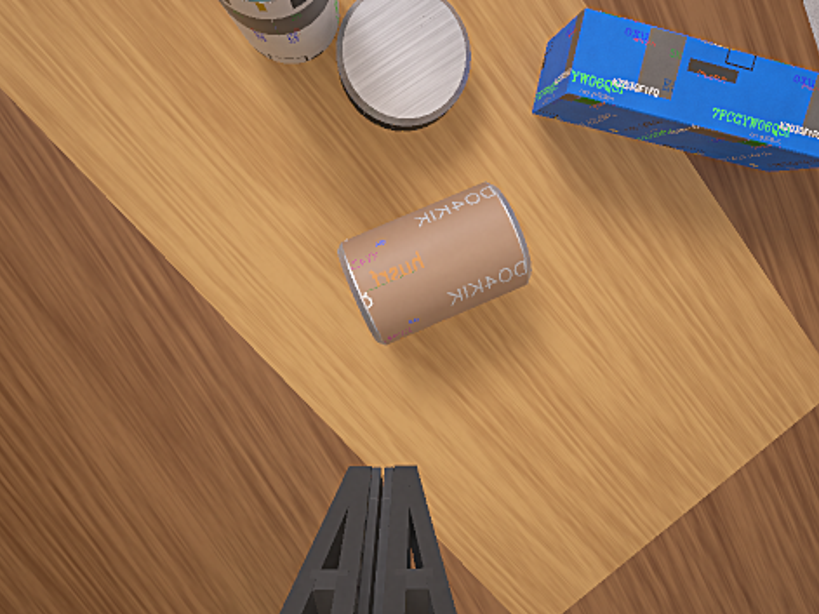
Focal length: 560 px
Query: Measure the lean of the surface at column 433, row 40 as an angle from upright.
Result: Around 90°.
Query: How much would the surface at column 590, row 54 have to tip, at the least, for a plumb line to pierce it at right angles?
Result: Around 0°.
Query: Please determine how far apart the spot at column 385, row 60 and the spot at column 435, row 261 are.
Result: Around 5.1 inches.
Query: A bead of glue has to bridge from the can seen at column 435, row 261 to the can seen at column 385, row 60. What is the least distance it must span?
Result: Around 1.9 inches.
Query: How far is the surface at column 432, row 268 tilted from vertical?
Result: Around 85°.
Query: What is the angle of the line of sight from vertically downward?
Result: Around 11°.
